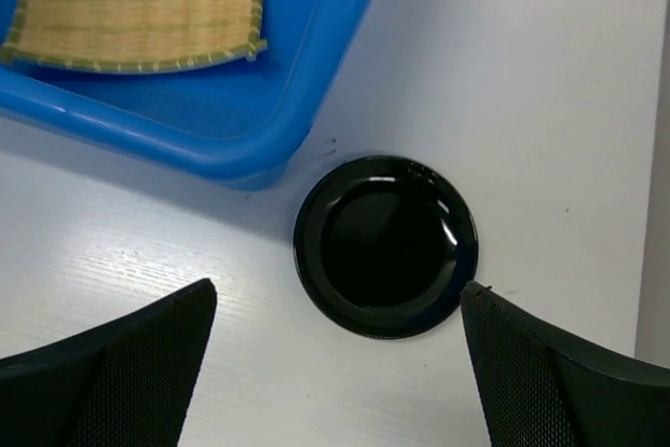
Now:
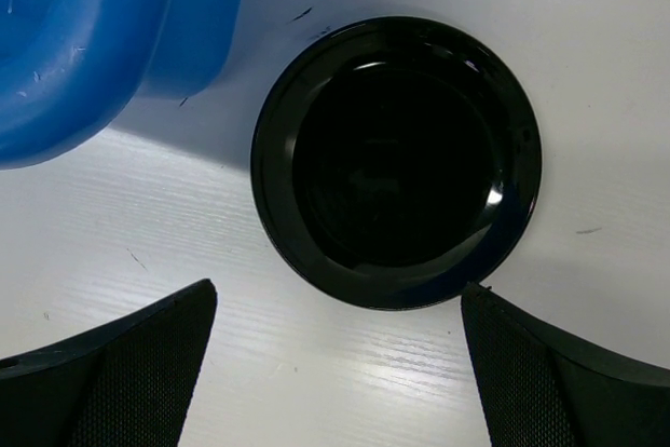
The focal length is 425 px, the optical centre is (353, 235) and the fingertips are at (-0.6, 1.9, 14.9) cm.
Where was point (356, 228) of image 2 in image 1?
[361, 282]
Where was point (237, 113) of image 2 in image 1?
[284, 206]
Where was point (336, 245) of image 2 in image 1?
[347, 292]
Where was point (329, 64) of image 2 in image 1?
[349, 177]
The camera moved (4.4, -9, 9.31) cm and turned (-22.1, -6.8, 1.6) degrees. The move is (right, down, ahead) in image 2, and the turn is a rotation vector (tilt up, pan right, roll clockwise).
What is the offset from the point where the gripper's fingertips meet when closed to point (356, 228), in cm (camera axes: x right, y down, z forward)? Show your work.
In image 1: (361, 282)
Lens distortion: small
With the camera's turn undone = (361, 282) rotated by (22.1, 6.8, -1.6) degrees = (413, 113)
Parallax in y = 113 - 228 = -115 px
Pixels from centre = 113 - 235 = -122 px
Depth = (focal length * move down - pixels from centre * move ahead) / parallax = (425 * (-9) - (-122) * 9.31) / (-115) = (-3825 - (-1135.82)) / (-115) = -2689.18 / (-115) = 23.4 cm
Right of the camera = (x - centre x) * depth / focal length = (356 - 353) * 23.4 / 425 = 0.2 cm
Down from the camera = (y - centre y) * depth / focal length = (228 - 235) * 23.4 / 425 = -0.4 cm
From the fingertips = (right, down, depth) - fingertips = (0.2, -0.4, 23.4) - (-0.6, 1.9, 14.9) = (0.8, -2.3, 8.5) cm
Between the fingers? no
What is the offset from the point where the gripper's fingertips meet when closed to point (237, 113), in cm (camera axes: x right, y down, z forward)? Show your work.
In image 1: (284, 206)
Lens distortion: small
With the camera's turn undone = (284, 206) rotated by (22.1, 6.8, -1.6) degrees = (328, 31)
Parallax in x = 328 - 237 = 91 px
Pixels from centre = 328 - 353 = -25 px
Depth = (focal length * move right - pixels from centre * move ahead) / parallax = (425 * 4.4 - (-25) * 9.31) / 91 = (1870 - (-232.75)) / 91 = 2102.75 / 91 = 23.1 cm
Right of the camera = (x - centre x) * depth / focal length = (237 - 353) * 23.1 / 425 = -6.3 cm
Down from the camera = (y - centre y) * depth / focal length = (113 - 235) * 23.1 / 425 = -6.6 cm
From the fingertips = (right, down, depth) - fingertips = (-6.3, -6.6, 23.1) - (-0.6, 1.9, 14.9) = (-5.7, -8.5, 8.2) cm
Between the fingers? no
